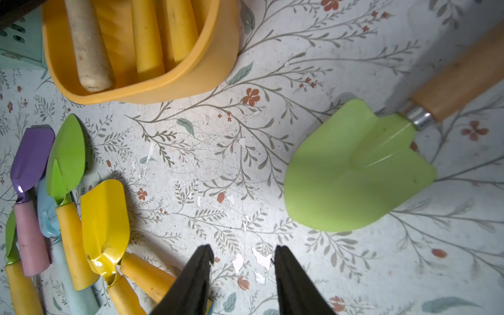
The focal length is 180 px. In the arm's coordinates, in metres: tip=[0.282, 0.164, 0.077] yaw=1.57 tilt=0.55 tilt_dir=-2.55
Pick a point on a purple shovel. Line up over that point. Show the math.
Purple shovel: at (34, 255)
Going straight down, the gripper lands at: (270, 212)
Gap right in the image ≈ -0.342 m
Gap up in the image ≈ -0.091 m
Image right, in the arm's axes = (cos(yaw), sin(yaw)) = (cos(1.57), sin(1.57)) = (0.001, 1.000)
Image up, in the arm's axes = (-sin(yaw), cos(yaw)) = (-1.000, 0.001)
Move = gap right · image right + gap up · image up = -0.342 · (0.001, 1.000) + (-0.091) · (-1.000, 0.001) = (0.091, -0.342) m
Target = tip + move = (0.282, 0.164) + (0.091, -0.342) = (0.373, -0.178) m
Distance to move = √(0.091² + (-0.342)²) = 0.354 m
Lined up to begin with (within 0.02 m)? 0.354 ≥ 0.02, so no
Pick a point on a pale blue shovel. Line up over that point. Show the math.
Pale blue shovel: at (81, 300)
Going straight down, the gripper lands at: (270, 212)
Gap right in the image ≈ -0.242 m
Gap up in the image ≈ -0.129 m
Image right, in the arm's axes = (cos(yaw), sin(yaw)) = (cos(1.57), sin(1.57)) = (0.001, 1.000)
Image up, in the arm's axes = (-sin(yaw), cos(yaw)) = (-1.000, 0.001)
Move = gap right · image right + gap up · image up = -0.242 · (0.001, 1.000) + (-0.129) · (-1.000, 0.001) = (0.129, -0.242) m
Target = tip + move = (0.282, 0.164) + (0.129, -0.242) = (0.411, -0.078) m
Distance to move = √(0.129² + (-0.242)²) = 0.274 m
Lined up to begin with (within 0.02 m)? 0.274 ≥ 0.02, so no
